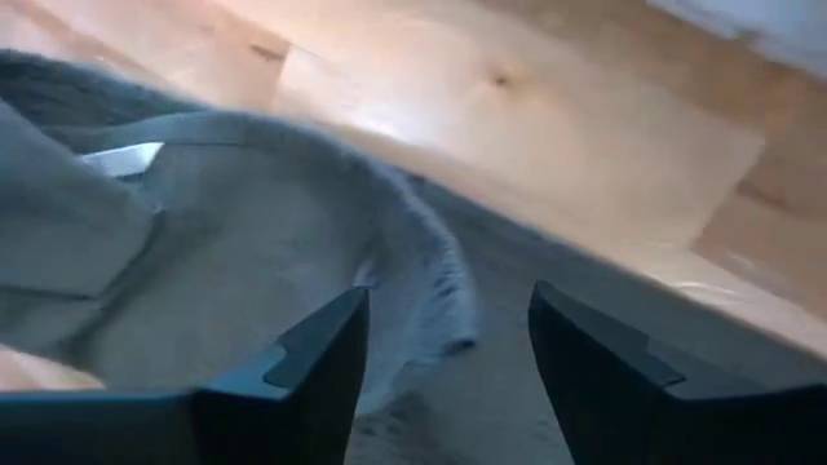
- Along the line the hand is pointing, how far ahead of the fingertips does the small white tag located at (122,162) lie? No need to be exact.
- Around 11 centimetres.
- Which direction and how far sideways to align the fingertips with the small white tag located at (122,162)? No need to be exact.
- 16 centimetres left.
